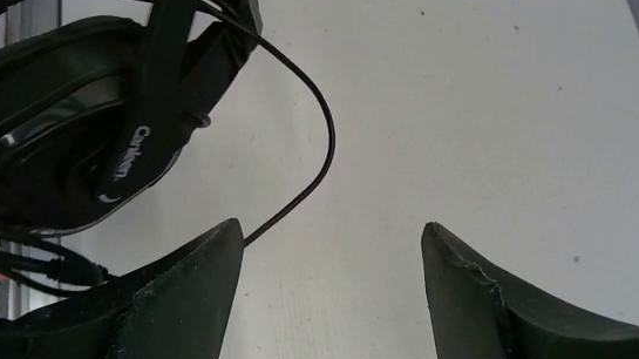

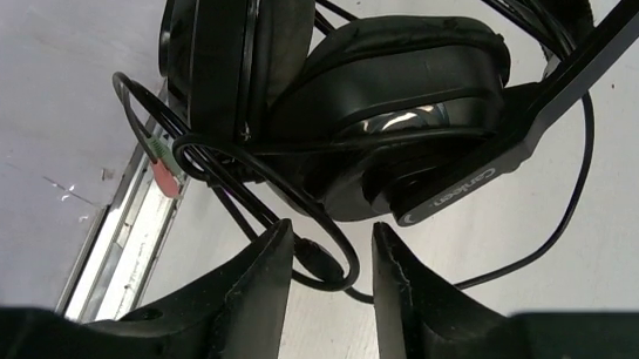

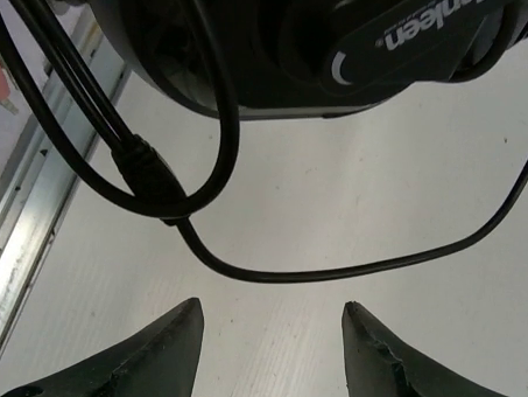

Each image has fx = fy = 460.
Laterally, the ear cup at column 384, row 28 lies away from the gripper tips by 2.3 cm to the right.
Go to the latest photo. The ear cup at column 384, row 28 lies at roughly 8.3 cm from the camera.
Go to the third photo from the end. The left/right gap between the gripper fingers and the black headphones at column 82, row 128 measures 8.6 cm to the left.
